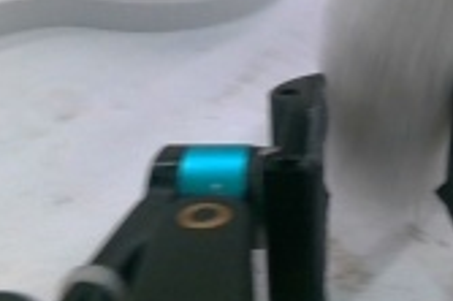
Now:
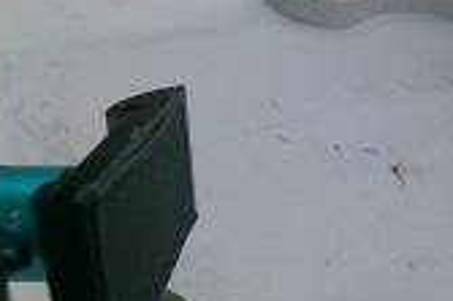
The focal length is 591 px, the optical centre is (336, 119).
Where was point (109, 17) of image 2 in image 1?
out of view
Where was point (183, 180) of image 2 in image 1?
on the gripper
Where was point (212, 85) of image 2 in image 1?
out of view
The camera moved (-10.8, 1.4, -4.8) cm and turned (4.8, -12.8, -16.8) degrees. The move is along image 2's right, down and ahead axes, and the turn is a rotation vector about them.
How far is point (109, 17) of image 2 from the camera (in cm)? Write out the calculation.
Match in image 1: out of view, so can't triangulate
Depth ≈ 26.3 cm
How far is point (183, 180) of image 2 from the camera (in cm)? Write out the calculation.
Match in image 1: it moves with the camera, so can't triangulate
Depth ≈ 10.0 cm
